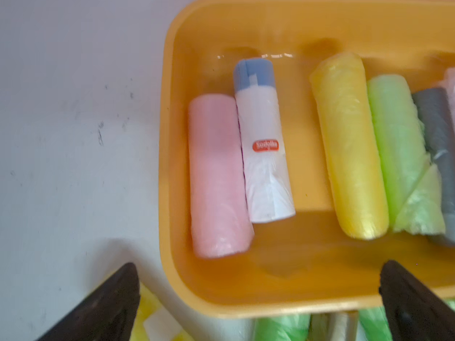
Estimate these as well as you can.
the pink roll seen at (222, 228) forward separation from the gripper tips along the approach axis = 0.087 metres
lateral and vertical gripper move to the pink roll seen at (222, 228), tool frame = 0.028 metres left and 0.066 metres down
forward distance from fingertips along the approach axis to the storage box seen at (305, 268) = 0.088 metres
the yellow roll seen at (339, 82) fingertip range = 0.192 metres
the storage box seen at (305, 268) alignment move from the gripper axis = 0.045 metres right and 0.113 metres down
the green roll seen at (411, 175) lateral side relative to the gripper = right
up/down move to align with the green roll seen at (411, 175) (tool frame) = 0.039 metres down
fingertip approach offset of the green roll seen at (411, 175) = 0.121 metres
